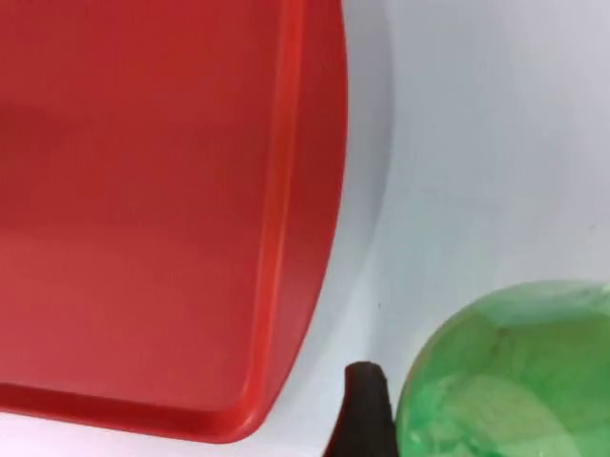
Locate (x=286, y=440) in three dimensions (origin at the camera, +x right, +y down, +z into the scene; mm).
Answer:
(-8, 94, 280)

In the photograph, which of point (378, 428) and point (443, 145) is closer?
point (378, 428)

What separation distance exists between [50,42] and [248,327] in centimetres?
16.5

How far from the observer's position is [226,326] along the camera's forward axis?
27.7 cm

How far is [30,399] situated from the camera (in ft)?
0.954

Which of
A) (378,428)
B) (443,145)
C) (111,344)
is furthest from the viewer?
(111,344)

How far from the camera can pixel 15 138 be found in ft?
0.936

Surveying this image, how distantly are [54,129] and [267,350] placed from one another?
0.148 meters

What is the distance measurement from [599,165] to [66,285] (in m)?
0.253

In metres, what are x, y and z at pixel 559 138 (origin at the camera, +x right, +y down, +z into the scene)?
(0.112, -0.047, 0.258)

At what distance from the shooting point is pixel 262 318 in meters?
0.274

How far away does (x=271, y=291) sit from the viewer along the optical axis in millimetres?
272

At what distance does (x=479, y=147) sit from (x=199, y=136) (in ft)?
0.422

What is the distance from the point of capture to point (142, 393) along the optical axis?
0.929 ft

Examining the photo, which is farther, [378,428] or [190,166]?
[190,166]

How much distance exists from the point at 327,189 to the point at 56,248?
137 mm

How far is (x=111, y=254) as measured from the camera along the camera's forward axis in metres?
0.283

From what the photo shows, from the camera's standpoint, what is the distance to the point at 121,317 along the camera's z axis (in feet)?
0.930

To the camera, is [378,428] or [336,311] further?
[336,311]

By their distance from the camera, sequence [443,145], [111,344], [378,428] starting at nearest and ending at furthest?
1. [378,428]
2. [443,145]
3. [111,344]

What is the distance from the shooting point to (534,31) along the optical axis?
0.256 meters

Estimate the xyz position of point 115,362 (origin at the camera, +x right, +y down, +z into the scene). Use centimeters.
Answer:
(-9.2, 5.7, 28.5)

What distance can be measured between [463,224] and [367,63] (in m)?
0.086
